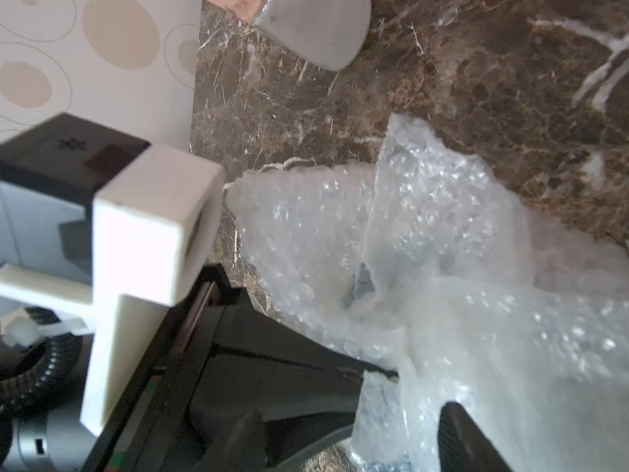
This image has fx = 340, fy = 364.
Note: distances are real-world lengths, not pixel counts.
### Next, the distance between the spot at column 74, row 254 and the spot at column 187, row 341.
The distance separating the spot at column 74, row 254 and the spot at column 187, row 341 is roughly 6.7 cm.

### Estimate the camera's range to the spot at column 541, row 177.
The spot at column 541, row 177 sits 15.0 cm from the camera.

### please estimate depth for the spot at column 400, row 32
The spot at column 400, row 32 is at a depth of 22.4 cm.

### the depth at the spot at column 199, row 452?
The camera is separated from the spot at column 199, row 452 by 12.6 cm.

